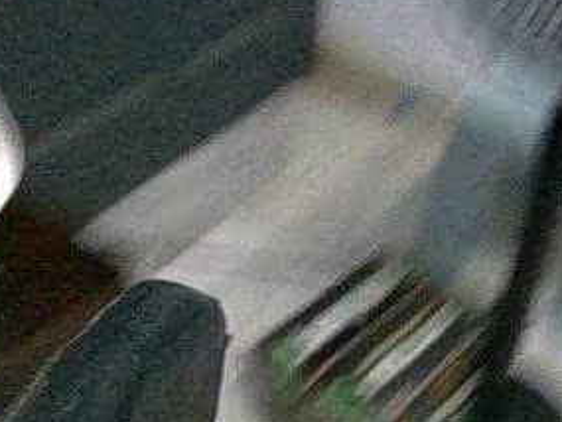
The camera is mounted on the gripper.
### I'd like to know which is nearer the camera: the spot at pixel [541, 413] or the spot at pixel [109, 284]. Reply in plain English.
That's the spot at pixel [109, 284].

### What's the camera's distance to the spot at pixel [71, 361] in cm? Reply in plain English.
I'd estimate 7.8 cm.

### So which is further, the spot at pixel [208, 340] or the spot at pixel [509, 14]? Reply in plain English.
I think the spot at pixel [509, 14].

### Which has the larger depth value, the spot at pixel [89, 419] or the spot at pixel [513, 326]? Reply in plain English.
The spot at pixel [513, 326], it's more distant.

